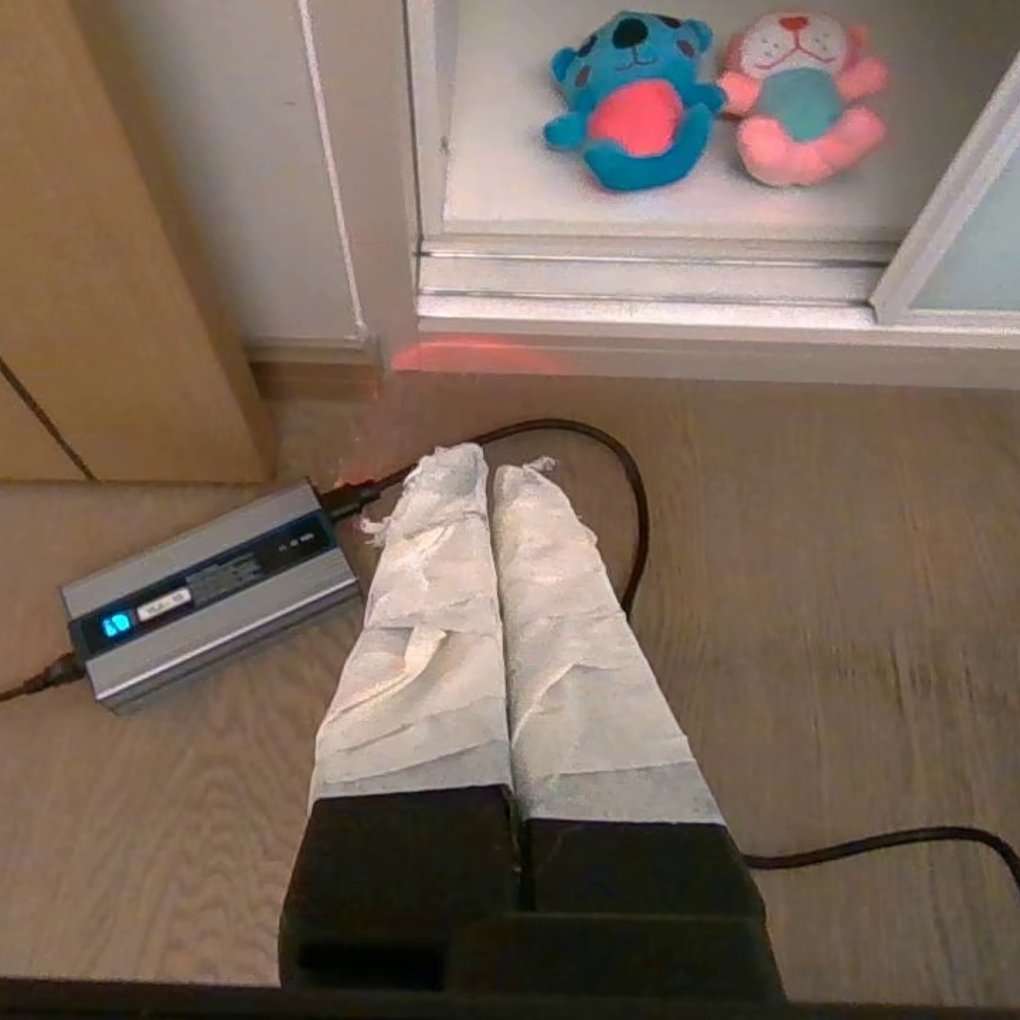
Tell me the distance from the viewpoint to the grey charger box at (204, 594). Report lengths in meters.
0.750
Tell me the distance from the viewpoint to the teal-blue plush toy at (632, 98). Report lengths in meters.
0.795
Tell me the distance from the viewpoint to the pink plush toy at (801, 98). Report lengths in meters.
0.789
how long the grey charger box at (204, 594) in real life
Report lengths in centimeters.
22.7
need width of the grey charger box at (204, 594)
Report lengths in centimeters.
10.9
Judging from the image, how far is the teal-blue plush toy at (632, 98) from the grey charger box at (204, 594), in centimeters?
55.9
